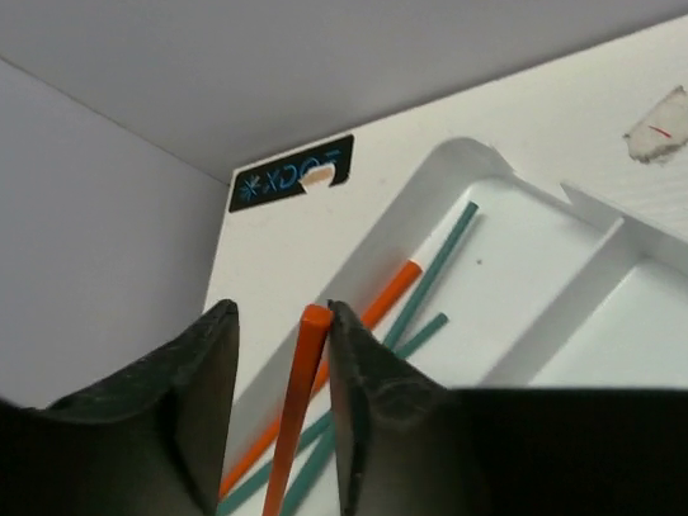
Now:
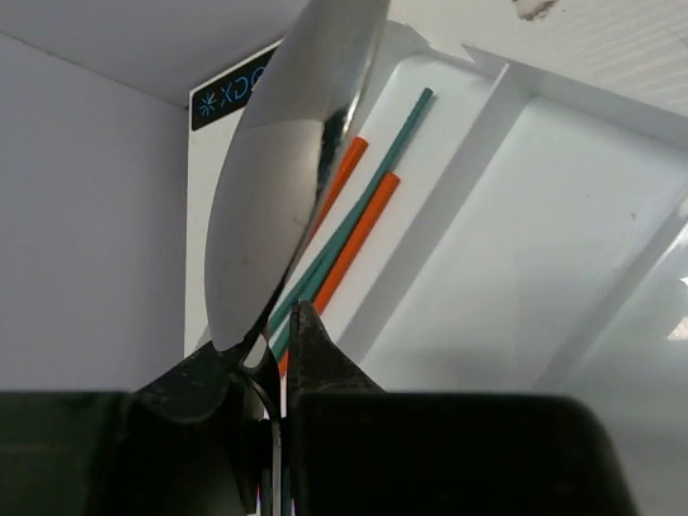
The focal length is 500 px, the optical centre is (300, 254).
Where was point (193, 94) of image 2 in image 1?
[237, 173]
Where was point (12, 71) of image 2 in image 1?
[50, 124]
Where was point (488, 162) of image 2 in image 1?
[575, 330]
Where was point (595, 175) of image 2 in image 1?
out of view
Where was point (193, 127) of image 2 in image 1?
[231, 208]
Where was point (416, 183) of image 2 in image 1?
[477, 333]
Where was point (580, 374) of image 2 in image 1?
out of view
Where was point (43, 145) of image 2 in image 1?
[65, 204]
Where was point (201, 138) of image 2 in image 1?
[236, 222]
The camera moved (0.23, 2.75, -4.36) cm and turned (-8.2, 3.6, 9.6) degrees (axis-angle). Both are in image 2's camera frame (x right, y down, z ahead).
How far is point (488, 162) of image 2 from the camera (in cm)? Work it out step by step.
Match in image 1: (575, 330)
Lens distortion: small
With the camera's turn undone = (575, 330) rotated by (8.2, -3.6, -9.6) degrees = (537, 214)
Parallax in y = 214 - 162 = 52 px
Pixels from centre = 214 - 254 = -40 px
Depth = (focal length · move down - pixels from centre · move ahead) / parallax = (500 · 2.75 - (-40) · (-4.36)) / 52 = (1375 - 174.4) / 52 = 1200.6 / 52 = 23.1 cm
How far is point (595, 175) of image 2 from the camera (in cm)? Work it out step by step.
Match in image 1: out of view, so can't triangulate
Depth ≈ 19.9 cm
